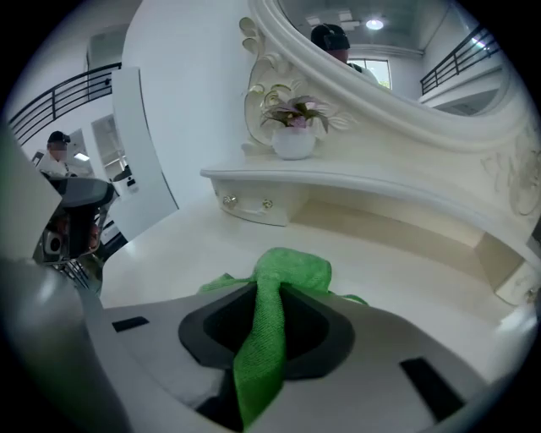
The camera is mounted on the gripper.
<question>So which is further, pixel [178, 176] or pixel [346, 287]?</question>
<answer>Pixel [178, 176]</answer>
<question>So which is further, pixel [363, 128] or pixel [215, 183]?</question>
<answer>Pixel [215, 183]</answer>
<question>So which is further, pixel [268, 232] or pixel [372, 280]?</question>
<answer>Pixel [268, 232]</answer>
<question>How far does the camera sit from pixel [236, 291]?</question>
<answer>Roughly 85 mm</answer>
